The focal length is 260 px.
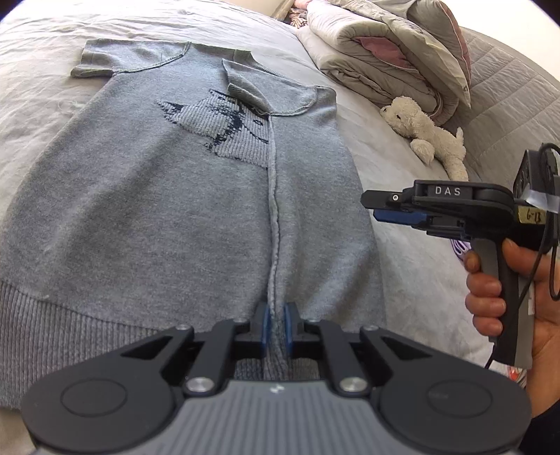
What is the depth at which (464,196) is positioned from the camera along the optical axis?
15.0cm

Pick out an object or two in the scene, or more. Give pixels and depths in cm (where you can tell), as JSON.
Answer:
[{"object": "cream plush toy", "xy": [420, 132], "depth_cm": 57.4}, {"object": "grey knitted short-sleeve sweater", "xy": [156, 181], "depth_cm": 18.3}, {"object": "bed", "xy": [35, 51]}, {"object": "folded duvet", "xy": [385, 51], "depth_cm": 55.5}]

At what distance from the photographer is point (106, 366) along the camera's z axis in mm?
57

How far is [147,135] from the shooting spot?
7.85 inches

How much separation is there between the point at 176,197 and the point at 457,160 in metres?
0.766

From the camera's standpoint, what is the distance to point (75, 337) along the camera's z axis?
0.103 m

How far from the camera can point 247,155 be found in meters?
0.242

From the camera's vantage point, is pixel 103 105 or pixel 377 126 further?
pixel 377 126

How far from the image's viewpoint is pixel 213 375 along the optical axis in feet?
0.205

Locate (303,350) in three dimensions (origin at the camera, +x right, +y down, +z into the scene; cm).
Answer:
(1.1, 4.1, 9.6)

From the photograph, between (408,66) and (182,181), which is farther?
(408,66)

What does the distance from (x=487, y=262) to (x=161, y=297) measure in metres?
0.247

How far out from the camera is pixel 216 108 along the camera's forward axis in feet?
0.876

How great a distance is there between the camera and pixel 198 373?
2.49 inches

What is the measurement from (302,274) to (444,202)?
0.123 meters

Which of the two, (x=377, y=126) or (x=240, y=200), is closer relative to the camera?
(x=240, y=200)

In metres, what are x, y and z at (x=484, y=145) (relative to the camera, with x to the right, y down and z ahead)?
(0.702, -0.340, 0.621)

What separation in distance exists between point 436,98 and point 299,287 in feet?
3.126
